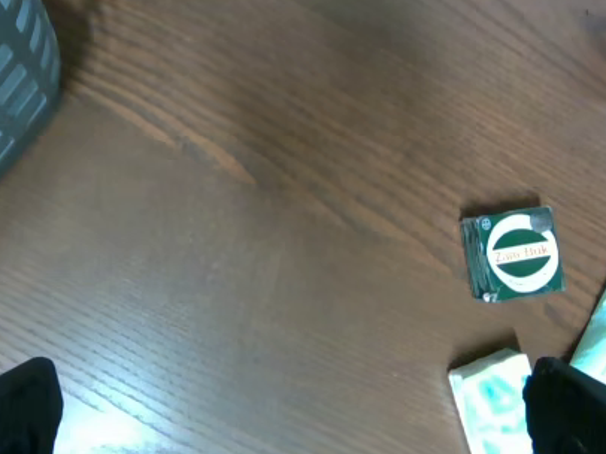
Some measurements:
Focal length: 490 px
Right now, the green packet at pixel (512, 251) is 29.7 cm from the gripper tips.
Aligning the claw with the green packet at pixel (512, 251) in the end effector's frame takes 16.0 cm to the right and 10.3 cm down.
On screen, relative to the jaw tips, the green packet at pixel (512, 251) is higher.
